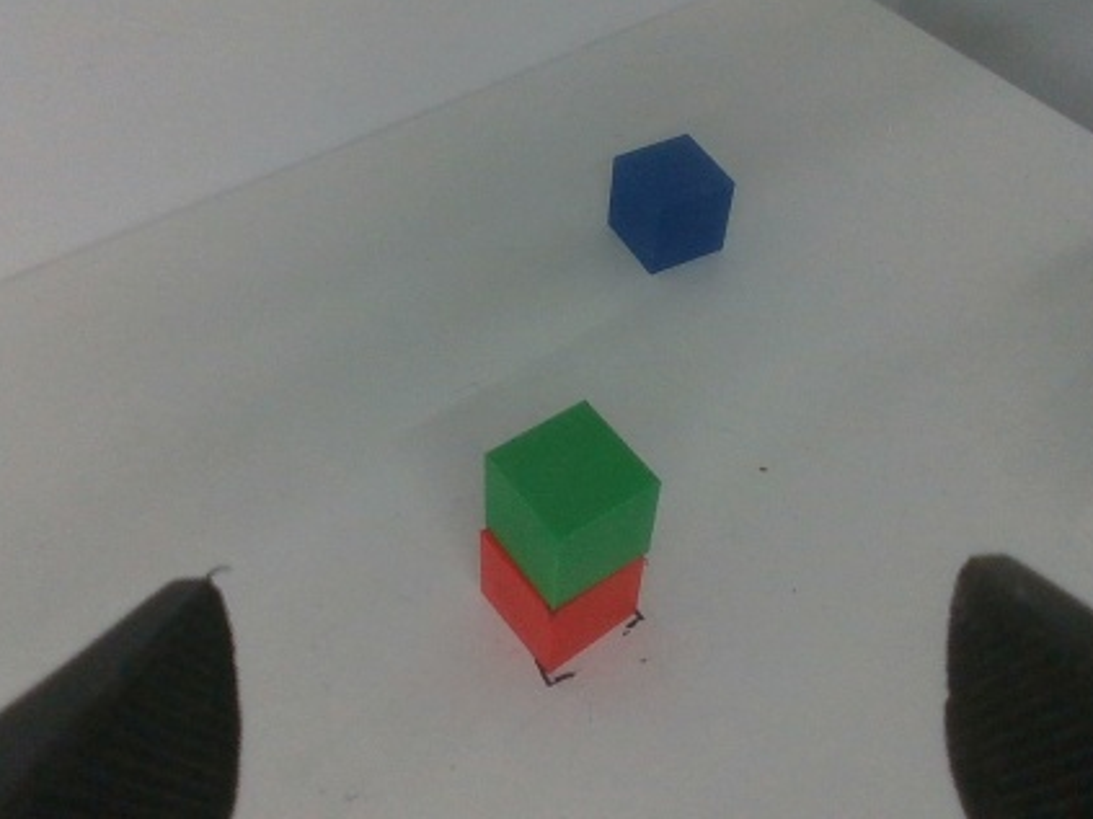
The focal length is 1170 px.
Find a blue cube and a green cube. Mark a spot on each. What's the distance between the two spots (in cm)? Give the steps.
Blue cube: pixel (670, 184), depth ≈ 63.7 cm
Green cube: pixel (572, 487), depth ≈ 44.4 cm
Difference in the image plane ≈ 15.4 cm
Depth difference = 63.7 - 44.4 = 19.3 cm
Total distance = sqrt(difference in the image plane^2 + depth difference^2) = sqrt(15.4^2 + 19.3^2) = 24.7 cm
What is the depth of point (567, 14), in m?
0.776
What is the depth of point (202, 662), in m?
0.108
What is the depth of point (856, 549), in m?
0.541
